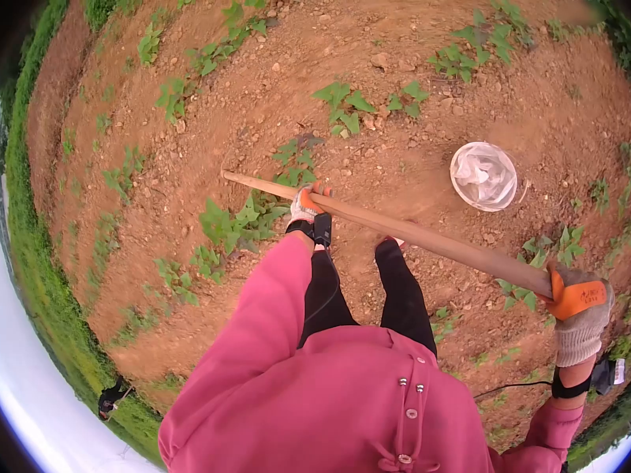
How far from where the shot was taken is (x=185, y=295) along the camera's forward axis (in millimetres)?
1194

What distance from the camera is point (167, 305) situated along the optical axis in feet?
4.870

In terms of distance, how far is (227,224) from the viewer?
98.3cm

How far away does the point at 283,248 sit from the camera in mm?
411

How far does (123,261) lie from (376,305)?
1990mm

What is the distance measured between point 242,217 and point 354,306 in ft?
2.247

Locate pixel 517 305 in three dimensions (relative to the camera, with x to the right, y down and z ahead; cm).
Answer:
(120.7, 42.4, 103.0)

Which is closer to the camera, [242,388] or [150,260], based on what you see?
[242,388]

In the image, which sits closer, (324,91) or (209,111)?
(324,91)

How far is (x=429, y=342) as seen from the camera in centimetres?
52.7

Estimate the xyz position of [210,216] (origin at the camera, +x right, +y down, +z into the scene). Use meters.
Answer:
(-0.437, -0.084, 0.944)

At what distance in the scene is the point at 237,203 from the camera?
1.107 m

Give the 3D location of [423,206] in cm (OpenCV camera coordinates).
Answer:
(48.9, -13.6, 101.7)

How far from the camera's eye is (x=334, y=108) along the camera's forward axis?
765 mm

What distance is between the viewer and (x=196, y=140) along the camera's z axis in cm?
110.0

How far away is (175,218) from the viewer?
4.472ft

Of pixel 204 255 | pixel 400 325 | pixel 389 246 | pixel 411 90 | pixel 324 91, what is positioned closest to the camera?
pixel 400 325

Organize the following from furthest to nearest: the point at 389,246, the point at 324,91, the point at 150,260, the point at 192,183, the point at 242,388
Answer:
the point at 150,260
the point at 192,183
the point at 389,246
the point at 324,91
the point at 242,388

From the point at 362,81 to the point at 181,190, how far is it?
1107mm

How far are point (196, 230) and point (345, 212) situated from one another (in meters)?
1.137

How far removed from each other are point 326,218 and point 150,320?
6.441ft

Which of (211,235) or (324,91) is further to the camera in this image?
(211,235)

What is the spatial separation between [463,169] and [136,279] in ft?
7.867
